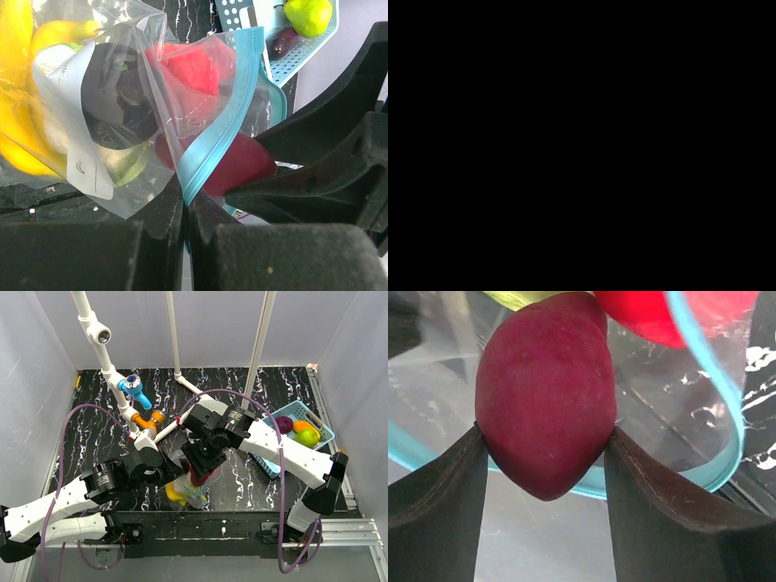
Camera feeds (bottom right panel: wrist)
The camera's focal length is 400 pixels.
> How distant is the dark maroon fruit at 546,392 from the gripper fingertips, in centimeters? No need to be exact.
3 centimeters.
